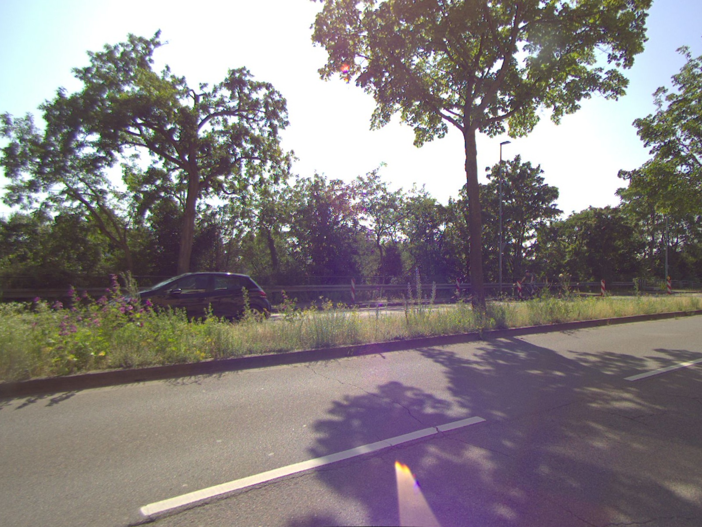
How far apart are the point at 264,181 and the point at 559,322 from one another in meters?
17.1

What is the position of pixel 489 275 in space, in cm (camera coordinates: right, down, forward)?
(1072, 84, 3274)

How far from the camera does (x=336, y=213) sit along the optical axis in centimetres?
2486

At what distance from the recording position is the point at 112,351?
6.80 meters

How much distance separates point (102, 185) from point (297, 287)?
9281 mm

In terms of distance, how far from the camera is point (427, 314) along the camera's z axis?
35.2ft

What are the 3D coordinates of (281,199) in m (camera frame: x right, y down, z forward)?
(-3.87, -3.44, 24.49)

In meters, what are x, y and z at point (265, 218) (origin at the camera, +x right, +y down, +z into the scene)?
(-4.42, -2.26, 22.84)

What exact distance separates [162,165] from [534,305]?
19.5 m

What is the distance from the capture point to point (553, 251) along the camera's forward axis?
116ft

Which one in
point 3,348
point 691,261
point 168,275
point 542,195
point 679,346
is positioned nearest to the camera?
point 3,348

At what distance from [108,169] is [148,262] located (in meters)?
4.25

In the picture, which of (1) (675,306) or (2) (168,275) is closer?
(1) (675,306)

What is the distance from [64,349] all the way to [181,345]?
134cm

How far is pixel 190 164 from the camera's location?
19492 millimetres

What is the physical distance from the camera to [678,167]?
18341mm

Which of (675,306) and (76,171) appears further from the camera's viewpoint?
(76,171)

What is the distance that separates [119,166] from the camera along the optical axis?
62.4 feet

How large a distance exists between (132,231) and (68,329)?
15.6 metres

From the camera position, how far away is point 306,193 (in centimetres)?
2544

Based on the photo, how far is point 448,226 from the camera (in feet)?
100

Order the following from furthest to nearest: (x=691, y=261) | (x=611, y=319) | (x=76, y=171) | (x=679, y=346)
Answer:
(x=691, y=261) → (x=76, y=171) → (x=611, y=319) → (x=679, y=346)
